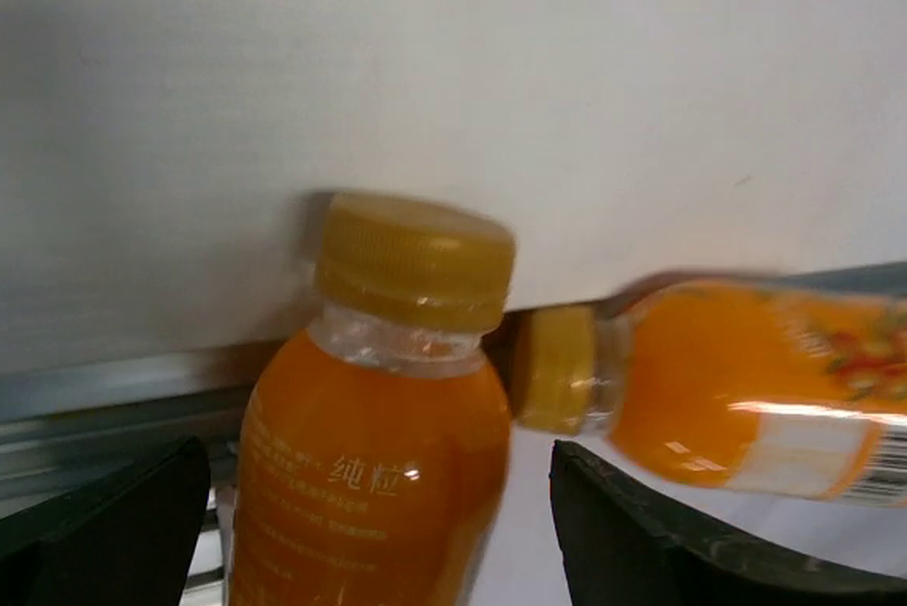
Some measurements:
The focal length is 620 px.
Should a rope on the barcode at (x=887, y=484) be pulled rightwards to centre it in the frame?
no
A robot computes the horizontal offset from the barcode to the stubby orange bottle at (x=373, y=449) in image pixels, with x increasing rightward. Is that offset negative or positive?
negative
